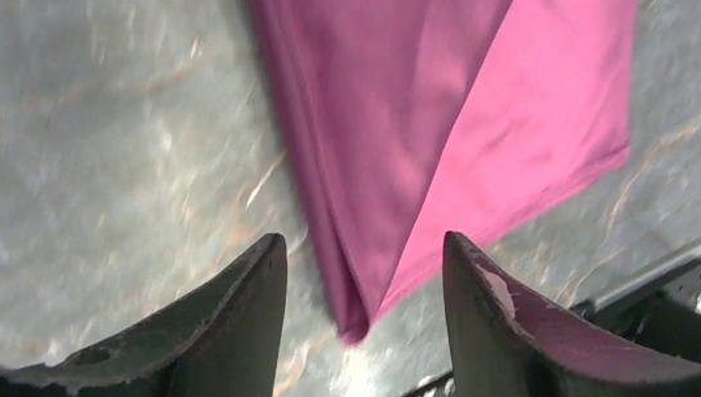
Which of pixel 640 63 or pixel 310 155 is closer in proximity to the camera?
pixel 310 155

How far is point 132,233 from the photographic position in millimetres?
209

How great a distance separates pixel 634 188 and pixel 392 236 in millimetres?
235

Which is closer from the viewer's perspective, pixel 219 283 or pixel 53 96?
pixel 219 283

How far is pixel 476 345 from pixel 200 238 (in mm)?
150

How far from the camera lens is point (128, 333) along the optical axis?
0.086 meters

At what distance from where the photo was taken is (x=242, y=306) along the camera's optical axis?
0.098 meters

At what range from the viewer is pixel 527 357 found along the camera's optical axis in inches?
2.82

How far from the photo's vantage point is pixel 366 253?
0.883ft

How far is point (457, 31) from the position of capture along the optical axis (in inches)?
10.24

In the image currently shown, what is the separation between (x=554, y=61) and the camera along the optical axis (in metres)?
0.309

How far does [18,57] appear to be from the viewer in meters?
0.169

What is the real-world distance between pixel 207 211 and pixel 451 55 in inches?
5.25

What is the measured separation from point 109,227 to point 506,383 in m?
0.165

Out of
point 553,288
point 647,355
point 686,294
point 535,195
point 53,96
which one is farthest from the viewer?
point 686,294

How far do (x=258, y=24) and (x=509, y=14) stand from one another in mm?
136

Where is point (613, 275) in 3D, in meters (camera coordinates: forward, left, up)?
(0.442, -0.210, -0.061)

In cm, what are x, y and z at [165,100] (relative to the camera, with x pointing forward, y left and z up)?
(19.8, 6.5, 3.4)

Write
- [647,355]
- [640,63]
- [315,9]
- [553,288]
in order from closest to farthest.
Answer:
[647,355], [315,9], [640,63], [553,288]

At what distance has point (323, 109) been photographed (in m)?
0.234

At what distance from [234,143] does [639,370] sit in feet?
0.594

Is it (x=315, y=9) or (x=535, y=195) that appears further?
(x=535, y=195)

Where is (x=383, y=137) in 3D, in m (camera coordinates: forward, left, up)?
(0.257, -0.015, 0.028)
